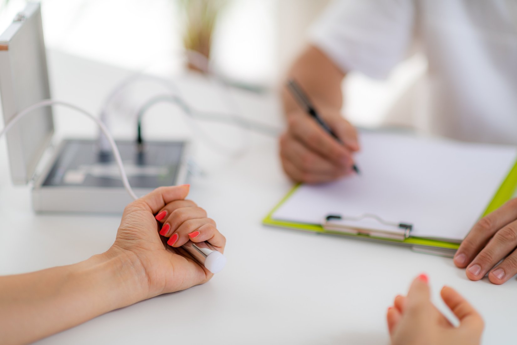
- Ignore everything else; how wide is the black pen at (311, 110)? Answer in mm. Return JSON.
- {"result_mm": 11}
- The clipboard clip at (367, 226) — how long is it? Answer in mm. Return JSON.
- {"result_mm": 91}
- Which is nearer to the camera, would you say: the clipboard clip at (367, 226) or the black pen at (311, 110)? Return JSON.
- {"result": "clipboard clip"}
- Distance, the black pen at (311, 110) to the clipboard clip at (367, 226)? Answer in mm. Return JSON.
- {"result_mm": 192}
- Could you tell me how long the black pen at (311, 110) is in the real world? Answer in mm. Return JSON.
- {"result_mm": 143}
